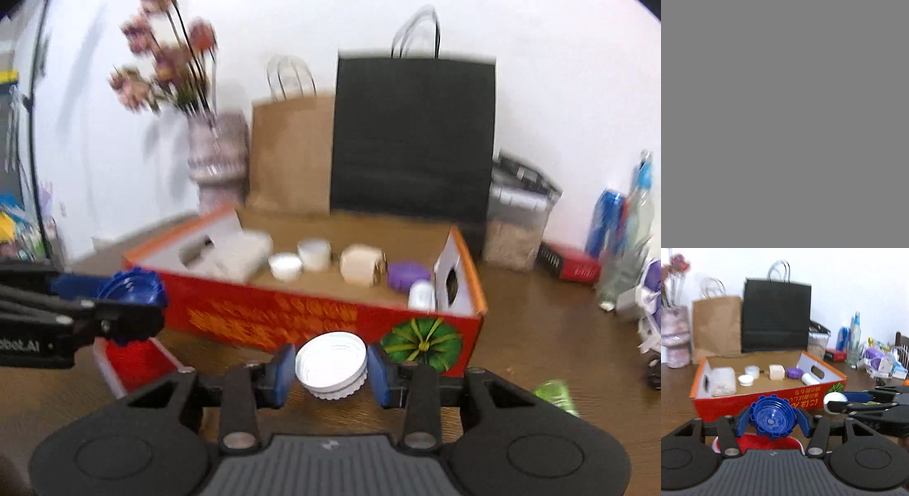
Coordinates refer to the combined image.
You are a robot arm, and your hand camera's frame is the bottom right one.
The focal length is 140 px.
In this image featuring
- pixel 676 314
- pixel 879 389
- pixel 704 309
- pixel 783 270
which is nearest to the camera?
pixel 879 389

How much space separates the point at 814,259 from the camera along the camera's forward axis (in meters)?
0.513

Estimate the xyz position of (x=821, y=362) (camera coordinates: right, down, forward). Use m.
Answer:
(0.106, -0.027, 0.404)

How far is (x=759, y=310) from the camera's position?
461mm

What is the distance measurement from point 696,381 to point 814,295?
607mm

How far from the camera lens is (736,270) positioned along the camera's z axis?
1.478 ft

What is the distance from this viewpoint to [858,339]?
2.288 ft

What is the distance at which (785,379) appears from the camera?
1.423 feet

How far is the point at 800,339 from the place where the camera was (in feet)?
1.785

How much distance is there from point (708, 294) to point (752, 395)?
0.497m

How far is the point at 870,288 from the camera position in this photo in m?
0.646

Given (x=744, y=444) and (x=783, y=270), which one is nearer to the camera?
(x=744, y=444)

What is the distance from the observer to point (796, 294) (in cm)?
47.1

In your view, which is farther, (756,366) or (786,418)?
(756,366)

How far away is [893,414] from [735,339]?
0.515m

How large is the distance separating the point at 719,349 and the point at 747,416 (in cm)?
44.4

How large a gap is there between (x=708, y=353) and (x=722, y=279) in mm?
319

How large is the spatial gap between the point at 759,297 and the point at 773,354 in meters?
0.211

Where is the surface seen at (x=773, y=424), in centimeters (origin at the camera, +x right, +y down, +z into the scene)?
(-1.1, 5.5, 14.2)

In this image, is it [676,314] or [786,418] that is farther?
[676,314]

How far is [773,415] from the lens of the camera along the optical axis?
14.9cm

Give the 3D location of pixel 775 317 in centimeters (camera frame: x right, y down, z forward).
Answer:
(-3.2, -19.5, 48.6)

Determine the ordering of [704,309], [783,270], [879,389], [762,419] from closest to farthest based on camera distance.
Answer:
[762,419] → [879,389] → [704,309] → [783,270]
